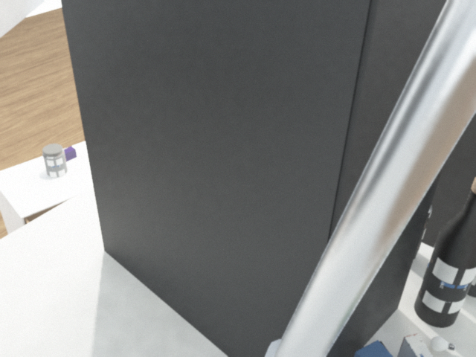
Estimate the camera's range to the bulb seen at (441,344).
34.5 in
Distance of pixel (121,216) from the lens?
36.8 in
Camera distance of pixel (416,109)?
14.8 in
What's the distance from my viewpoint to pixel (79,164)?
80.7 in
What is the depth value of pixel (117,243)?
39.4 in
